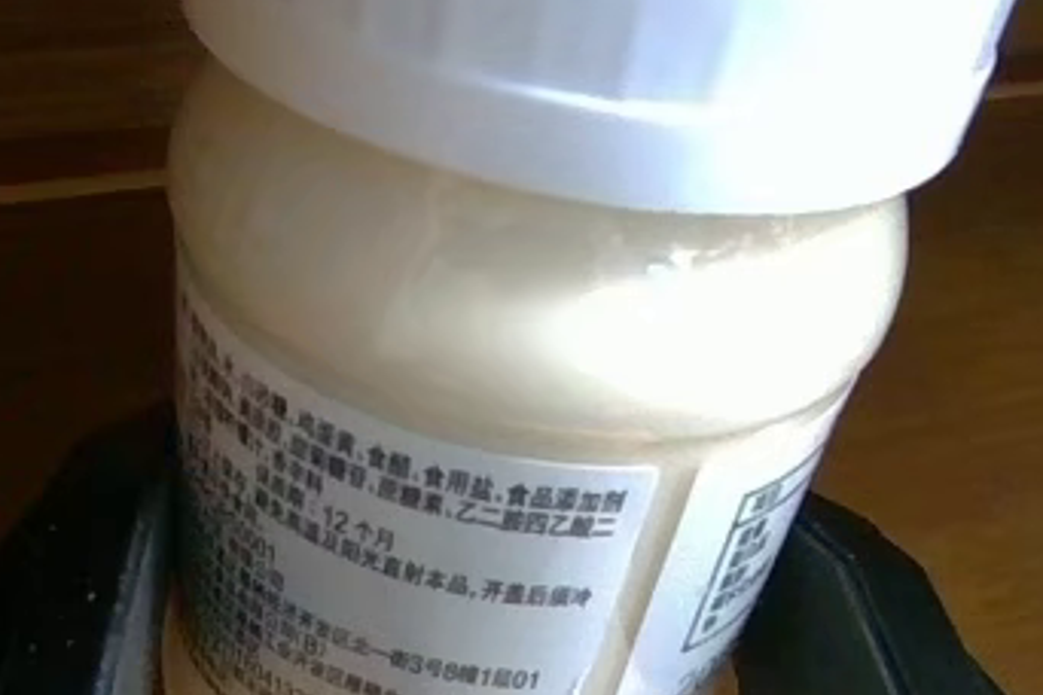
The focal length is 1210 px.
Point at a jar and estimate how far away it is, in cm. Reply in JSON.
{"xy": [599, 44], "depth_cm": 5.9}
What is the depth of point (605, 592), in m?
0.078
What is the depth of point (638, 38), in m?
0.058
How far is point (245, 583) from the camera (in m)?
0.086
